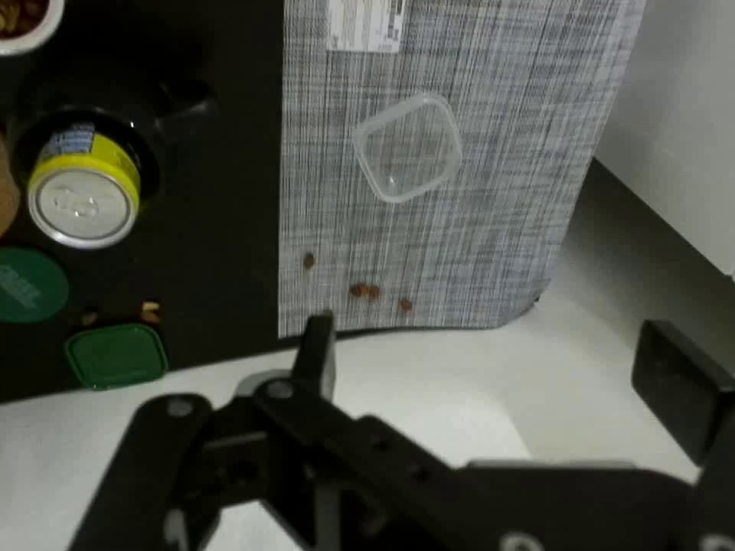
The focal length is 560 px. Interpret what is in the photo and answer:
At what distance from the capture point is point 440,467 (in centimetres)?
8.6

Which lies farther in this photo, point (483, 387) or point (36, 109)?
point (483, 387)

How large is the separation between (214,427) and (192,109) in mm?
330

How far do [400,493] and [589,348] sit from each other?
683mm

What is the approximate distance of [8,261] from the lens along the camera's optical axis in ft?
1.652

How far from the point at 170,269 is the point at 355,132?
0.227 meters

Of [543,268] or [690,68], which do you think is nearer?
[690,68]

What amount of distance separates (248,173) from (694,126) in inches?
18.80

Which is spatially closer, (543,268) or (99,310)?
(99,310)

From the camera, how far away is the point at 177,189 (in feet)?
1.655

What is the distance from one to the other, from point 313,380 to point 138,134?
290mm

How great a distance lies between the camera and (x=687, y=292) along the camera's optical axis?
30.86 inches

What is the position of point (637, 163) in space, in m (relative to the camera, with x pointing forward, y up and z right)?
(0.699, 0.141, 0.338)

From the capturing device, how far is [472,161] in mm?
567

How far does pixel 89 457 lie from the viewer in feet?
1.870

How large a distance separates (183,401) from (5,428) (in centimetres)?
61.3

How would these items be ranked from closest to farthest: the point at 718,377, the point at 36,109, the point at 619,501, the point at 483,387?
1. the point at 619,501
2. the point at 718,377
3. the point at 36,109
4. the point at 483,387

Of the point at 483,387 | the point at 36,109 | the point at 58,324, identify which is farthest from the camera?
the point at 483,387

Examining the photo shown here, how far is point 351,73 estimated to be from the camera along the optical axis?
47.7cm

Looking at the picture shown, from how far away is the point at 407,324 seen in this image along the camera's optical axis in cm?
69.9

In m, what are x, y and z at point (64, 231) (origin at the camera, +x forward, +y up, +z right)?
(0.334, 0.026, -0.178)

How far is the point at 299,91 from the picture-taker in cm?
47.6

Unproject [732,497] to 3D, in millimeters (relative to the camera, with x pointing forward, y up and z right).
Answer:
(78, -31, 51)
